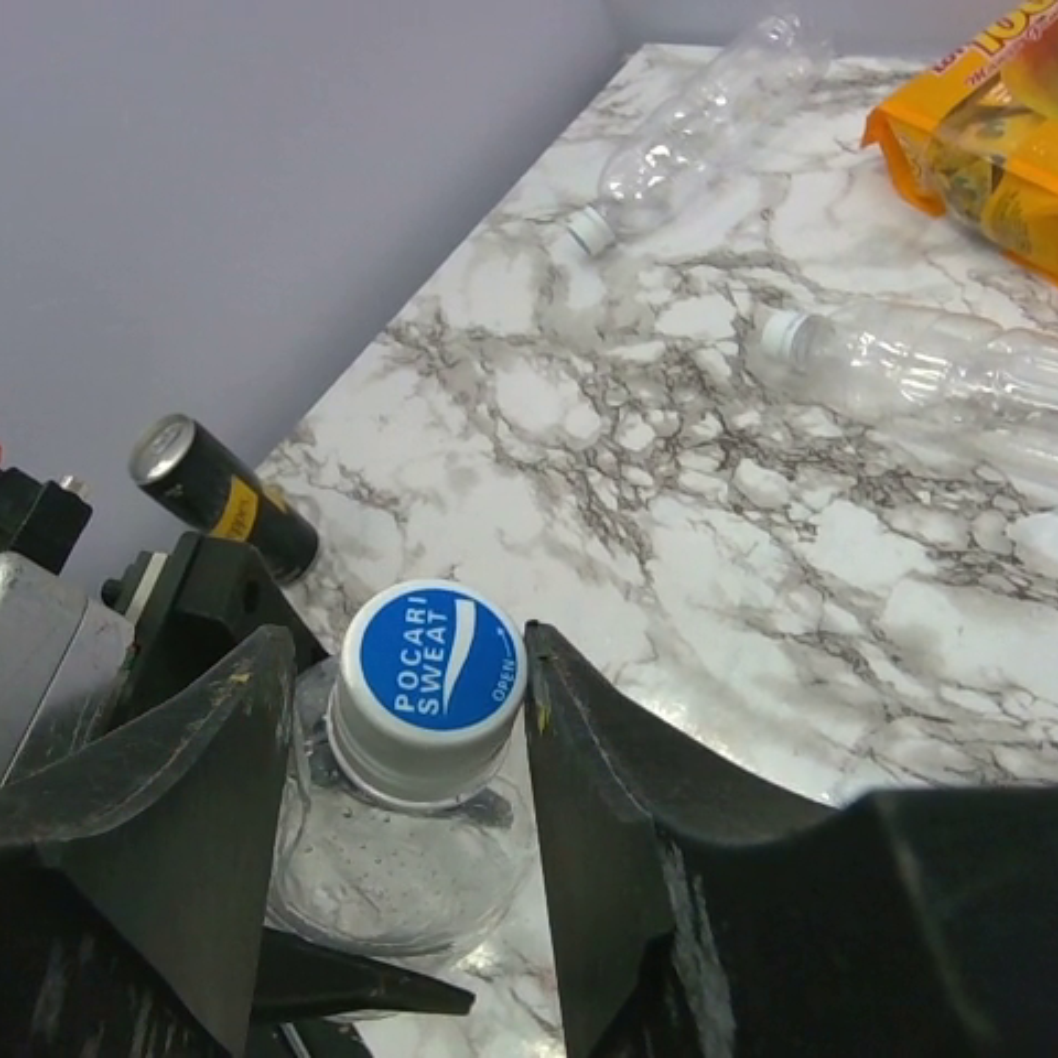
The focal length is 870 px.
### When the wrist drifts left in the image from above the white cap at pixel (430, 682), is it going toward or away from the bottle at pixel (759, 78)?
away from

### Which of the bottle at pixel (759, 78) or the white cap at pixel (430, 682) could a straight wire from the camera reach using the shorter length?
the white cap

### To slide the bottle at pixel (759, 78) away from the centre of the photo, which side of it should you push on, right or left?
left

### A rope from the camera is just long enough to reach the white cap at pixel (430, 682). Would it reach the bottle at pixel (759, 78) too?
no

